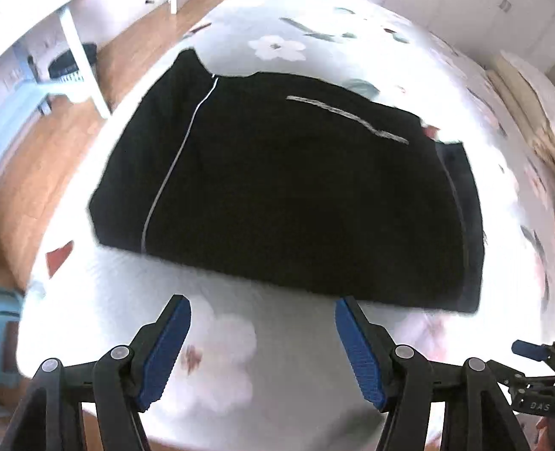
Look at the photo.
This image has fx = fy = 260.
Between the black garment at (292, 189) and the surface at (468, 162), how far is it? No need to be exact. Around 35 centimetres.
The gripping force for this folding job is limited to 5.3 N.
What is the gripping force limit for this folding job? The gripping force limit is 5.3 N.
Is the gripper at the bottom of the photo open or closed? The gripper is open, with a wide gap between its two fingers.
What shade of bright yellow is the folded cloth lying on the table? The folded cloth isn't yellow; it is black.
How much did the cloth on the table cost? The photo can't tell us what the cloth cost.
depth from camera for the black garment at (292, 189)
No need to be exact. Around 27 centimetres.
